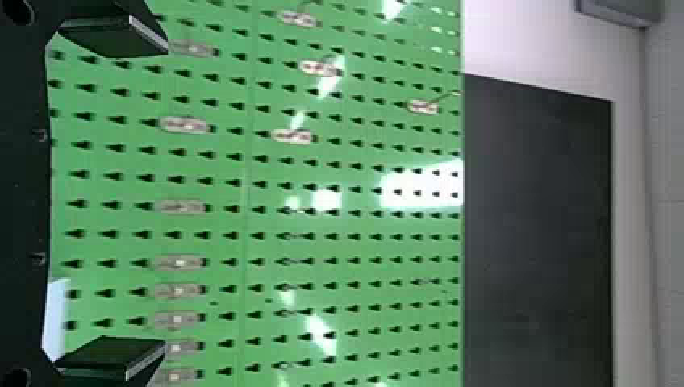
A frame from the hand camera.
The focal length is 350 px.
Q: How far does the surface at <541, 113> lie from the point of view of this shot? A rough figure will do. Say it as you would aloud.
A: ninety-nine centimetres
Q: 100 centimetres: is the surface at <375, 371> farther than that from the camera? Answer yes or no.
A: no
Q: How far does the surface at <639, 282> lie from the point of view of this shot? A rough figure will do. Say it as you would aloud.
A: one hundred fifteen centimetres
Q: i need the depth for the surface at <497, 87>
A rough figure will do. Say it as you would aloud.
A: ninety-five centimetres
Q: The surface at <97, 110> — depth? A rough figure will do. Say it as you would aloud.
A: fifty-nine centimetres
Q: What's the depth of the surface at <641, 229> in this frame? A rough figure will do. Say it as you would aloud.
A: one hundred eighteen centimetres
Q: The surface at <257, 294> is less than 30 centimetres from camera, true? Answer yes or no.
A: no
